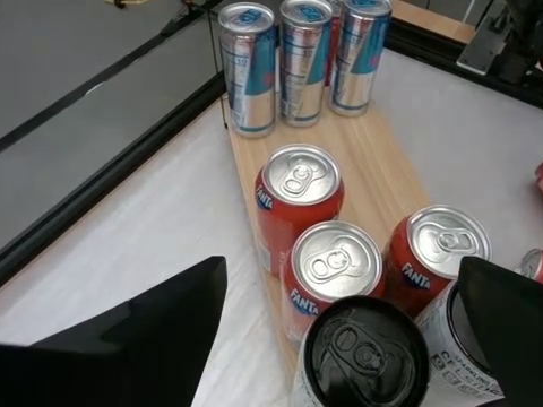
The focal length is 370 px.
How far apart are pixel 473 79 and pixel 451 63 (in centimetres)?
4.4

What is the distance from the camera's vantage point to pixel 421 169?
47.1 cm

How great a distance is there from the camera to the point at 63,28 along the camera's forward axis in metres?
2.238

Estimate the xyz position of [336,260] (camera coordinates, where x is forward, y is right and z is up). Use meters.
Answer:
(0.214, 0.039, -0.034)

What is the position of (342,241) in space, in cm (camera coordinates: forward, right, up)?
(22.0, 4.3, -2.3)

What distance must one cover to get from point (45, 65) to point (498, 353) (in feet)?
8.006

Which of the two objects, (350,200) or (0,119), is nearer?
(350,200)

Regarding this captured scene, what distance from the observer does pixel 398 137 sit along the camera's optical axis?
50.3 centimetres

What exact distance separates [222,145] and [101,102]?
5.376ft

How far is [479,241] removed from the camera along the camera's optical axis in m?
0.217

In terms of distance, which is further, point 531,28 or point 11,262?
point 531,28

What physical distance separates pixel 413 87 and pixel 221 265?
56.0 cm

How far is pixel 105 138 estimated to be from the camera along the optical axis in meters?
1.729

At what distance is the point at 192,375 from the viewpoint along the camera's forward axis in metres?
0.086

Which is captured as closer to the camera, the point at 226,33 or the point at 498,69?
the point at 226,33

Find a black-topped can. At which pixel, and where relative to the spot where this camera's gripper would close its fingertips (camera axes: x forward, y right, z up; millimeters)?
(365, 351), offset (45, 20, -43)

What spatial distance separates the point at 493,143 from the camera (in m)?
0.499

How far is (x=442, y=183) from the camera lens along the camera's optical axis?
1.494 ft
